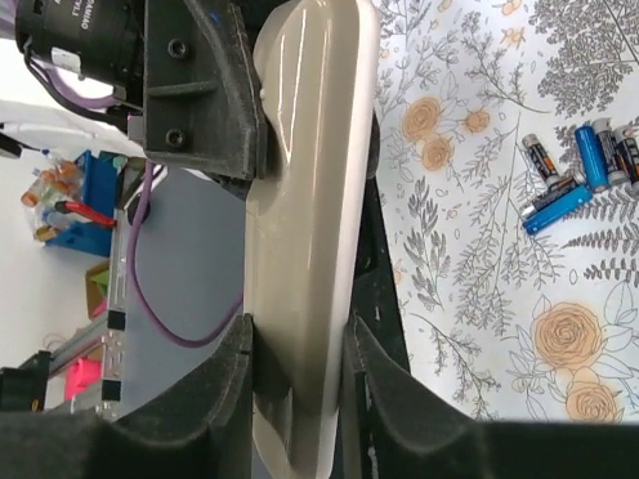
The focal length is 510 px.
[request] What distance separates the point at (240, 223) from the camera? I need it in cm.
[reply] 59.8
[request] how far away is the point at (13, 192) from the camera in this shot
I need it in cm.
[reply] 228.6
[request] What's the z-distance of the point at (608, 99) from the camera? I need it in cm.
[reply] 32.1
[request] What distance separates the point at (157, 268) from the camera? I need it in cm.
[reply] 73.4
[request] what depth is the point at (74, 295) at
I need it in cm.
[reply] 235.0
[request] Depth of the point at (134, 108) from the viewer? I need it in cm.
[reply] 30.9
